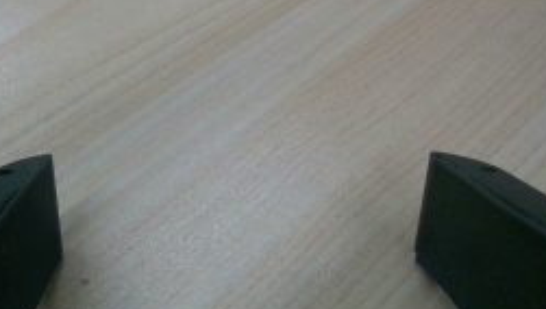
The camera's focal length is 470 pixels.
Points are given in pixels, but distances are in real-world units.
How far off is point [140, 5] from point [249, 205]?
~7.0 cm.
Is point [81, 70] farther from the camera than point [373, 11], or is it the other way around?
Point [373, 11].
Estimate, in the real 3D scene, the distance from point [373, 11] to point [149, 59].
~6.8 cm.
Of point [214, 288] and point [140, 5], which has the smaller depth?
Point [214, 288].
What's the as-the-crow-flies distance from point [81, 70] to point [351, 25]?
~7.9 cm.
